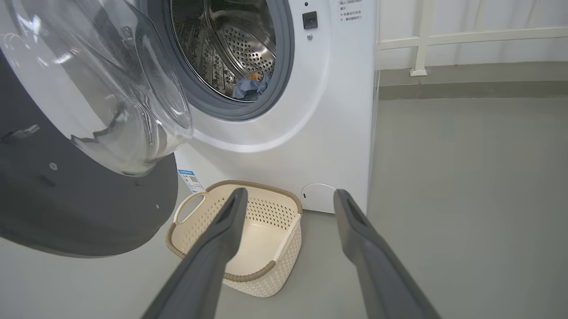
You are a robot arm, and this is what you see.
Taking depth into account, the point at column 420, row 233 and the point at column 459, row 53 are 0.959 meters apart.
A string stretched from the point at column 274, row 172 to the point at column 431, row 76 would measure 0.933 meters.
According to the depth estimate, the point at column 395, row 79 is 1.007 meters from the camera.
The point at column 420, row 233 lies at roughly 0.481 meters from the camera.
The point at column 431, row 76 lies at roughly 0.980 meters from the camera.
